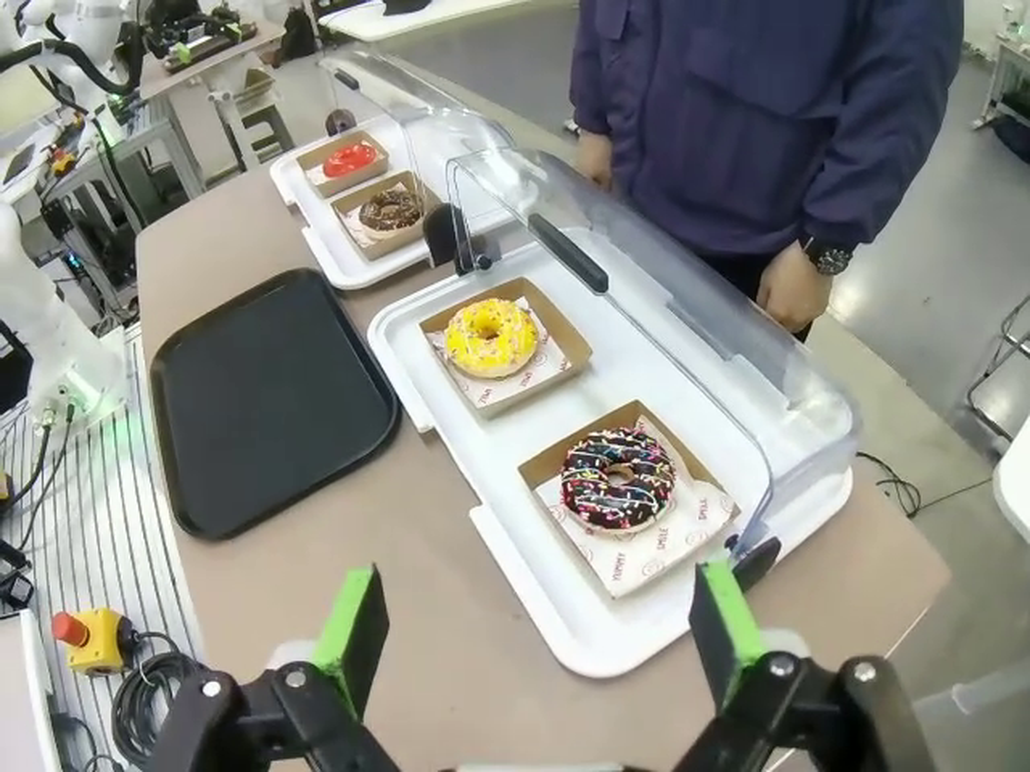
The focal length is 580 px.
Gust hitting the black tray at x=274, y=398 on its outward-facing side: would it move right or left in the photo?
right
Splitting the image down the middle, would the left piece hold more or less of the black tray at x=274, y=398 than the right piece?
more
